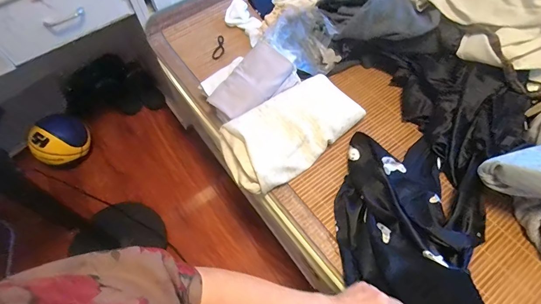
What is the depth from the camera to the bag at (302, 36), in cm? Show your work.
Edges: (280, 15), (334, 65)
True span across the line of sight ≈ 20.5 cm
Span in pixels = √((334 - 280)² + (65 - 15)²) = 74 px
Focal length ≈ 320 px
Depth = focal length · true span / span in pixels = 320 · 20.5 / 74 = 88.6 cm
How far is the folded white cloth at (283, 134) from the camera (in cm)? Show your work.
Edges: (233, 176), (360, 106)
True span across the line of sight ≈ 35.5 cm
Span in pixels = √((360 - 233)² + (176 - 106)²) = 145 px
Depth = focal length · true span / span in pixels = 320 · 35.5 / 145 = 78.3 cm
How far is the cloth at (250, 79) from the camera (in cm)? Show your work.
Edges: (281, 54), (225, 116)
True span across the line of sight ≈ 21.3 cm
Span in pixels = √((281 - 225)² + (116 - 54)²) = 84 px
Depth = focal length · true span / span in pixels = 320 · 21.3 / 84 = 81.1 cm
